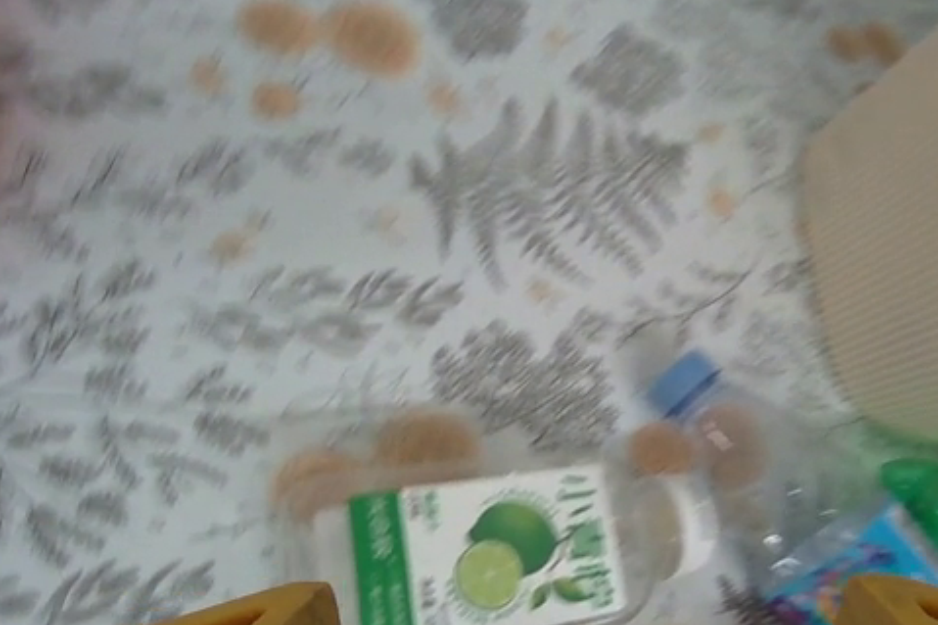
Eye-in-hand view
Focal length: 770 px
Query: Someone faces the lens and wants the lime-label bottle near [494, 565]. Starting from the blue-capped bottle near [692, 386], which way should they reach, their right or left?
Result: right
Query: If y coordinates were measured upward from the bottom edge of the photo, which of the blue-capped bottle near [692, 386] or the lime-label bottle near [494, 565] would have the larger y?
Result: the blue-capped bottle
Query: In the camera's view, should the gripper head left or right to get from the blue-capped bottle near [692, 386] to the lime-label bottle near [494, 565]?
Result: left
